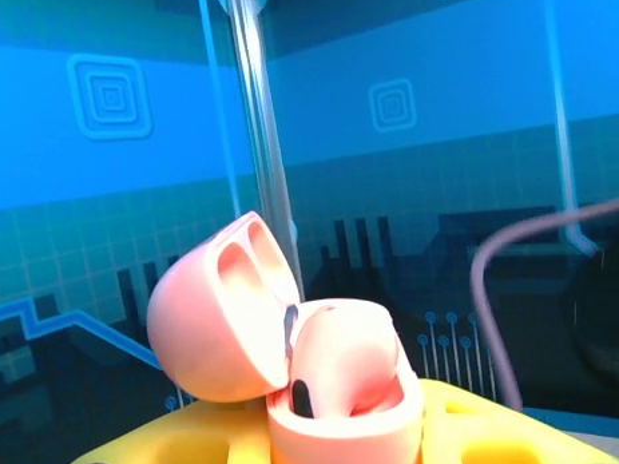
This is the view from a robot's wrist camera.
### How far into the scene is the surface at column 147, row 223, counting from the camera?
77.4 cm

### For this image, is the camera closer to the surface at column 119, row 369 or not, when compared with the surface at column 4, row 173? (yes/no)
no

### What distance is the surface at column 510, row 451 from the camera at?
6.7 cm

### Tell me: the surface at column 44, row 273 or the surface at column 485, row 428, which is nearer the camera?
the surface at column 485, row 428

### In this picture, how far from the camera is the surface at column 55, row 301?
66.2 cm

